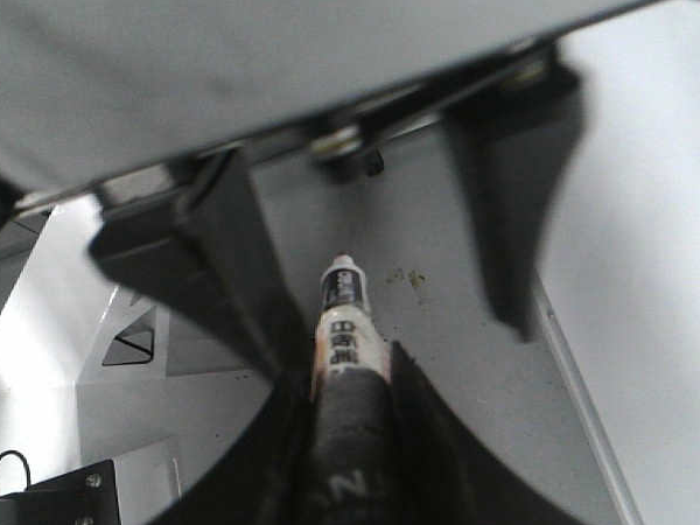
closer to viewer the point at (648,50) vs the point at (90,18) ... the point at (90,18)
depth of the point at (130,488) ... 16 in
3D distance between the point at (373,265) and the point at (29,204) ... 44 in
the point at (29,204) z distance from camera ... 5 in
the point at (520,232) depth (from camera) ... 5 in
proximity winner the point at (373,265) vs the point at (326,519) ... the point at (326,519)
